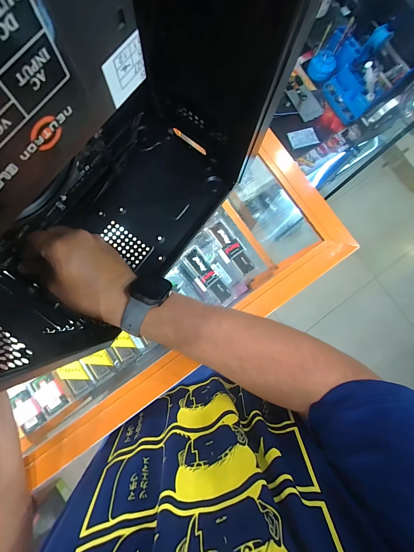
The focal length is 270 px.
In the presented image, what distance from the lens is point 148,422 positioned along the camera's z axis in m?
0.310

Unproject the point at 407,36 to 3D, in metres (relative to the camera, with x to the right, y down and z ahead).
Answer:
(0.523, -0.626, 0.705)

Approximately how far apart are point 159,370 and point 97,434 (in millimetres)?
97

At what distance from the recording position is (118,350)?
56.2cm

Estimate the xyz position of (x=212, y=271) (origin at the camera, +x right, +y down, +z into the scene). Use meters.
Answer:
(0.013, -0.010, 0.603)

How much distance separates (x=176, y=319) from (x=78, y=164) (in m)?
0.212

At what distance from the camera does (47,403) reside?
1.801 feet

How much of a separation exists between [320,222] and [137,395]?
0.323 m

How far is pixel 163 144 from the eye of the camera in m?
0.369

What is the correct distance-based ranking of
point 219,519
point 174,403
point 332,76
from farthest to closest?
point 332,76, point 174,403, point 219,519

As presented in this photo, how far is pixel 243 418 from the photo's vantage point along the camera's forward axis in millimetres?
289

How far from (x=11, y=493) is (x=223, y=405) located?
0.720 feet

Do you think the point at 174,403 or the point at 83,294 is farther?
the point at 174,403

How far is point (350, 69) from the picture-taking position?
82.0cm

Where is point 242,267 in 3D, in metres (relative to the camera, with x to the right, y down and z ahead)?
(0.080, -0.019, 0.611)

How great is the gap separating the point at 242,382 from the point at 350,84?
975mm

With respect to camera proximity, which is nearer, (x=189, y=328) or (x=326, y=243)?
(x=189, y=328)

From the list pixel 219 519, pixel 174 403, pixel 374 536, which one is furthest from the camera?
pixel 174 403

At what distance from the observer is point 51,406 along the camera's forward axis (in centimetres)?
54.7

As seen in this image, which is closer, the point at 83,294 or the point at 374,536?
the point at 374,536

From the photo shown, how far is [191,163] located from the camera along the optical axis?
35.6 centimetres

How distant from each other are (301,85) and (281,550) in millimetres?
1052

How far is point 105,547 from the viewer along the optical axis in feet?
0.632
